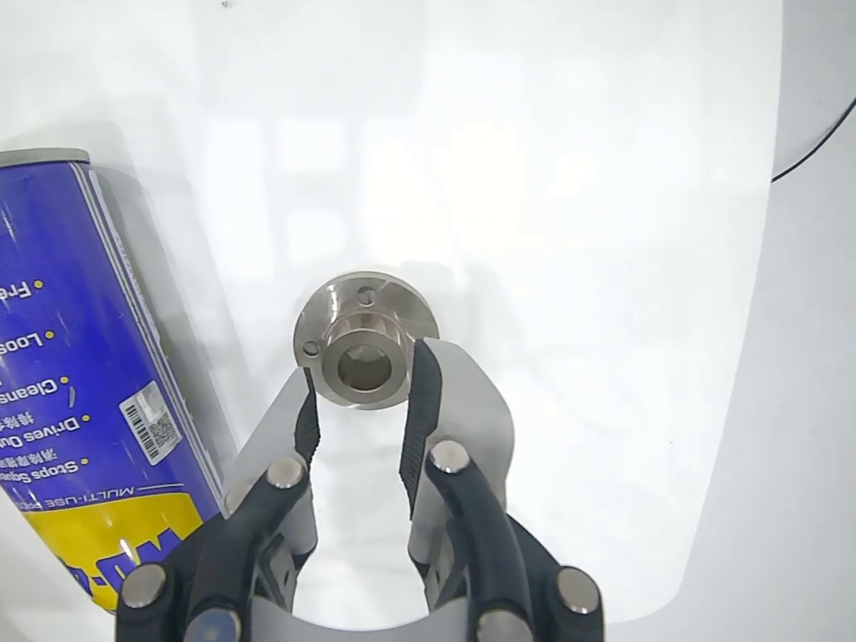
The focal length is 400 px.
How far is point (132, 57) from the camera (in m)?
0.12
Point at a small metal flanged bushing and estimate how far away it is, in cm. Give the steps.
Pixel: (362, 327)
Edge pixels: (330, 401), (394, 277)
Size in pixels = sqrt((394 - 330)**2 + (401 - 277)**2) = 140 px
Real size ~ 5.0 cm
Depth = focal length * real size / size in pixels = 400 * 5.0 / 140 = 14.3 cm
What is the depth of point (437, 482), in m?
0.08
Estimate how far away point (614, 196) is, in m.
0.13
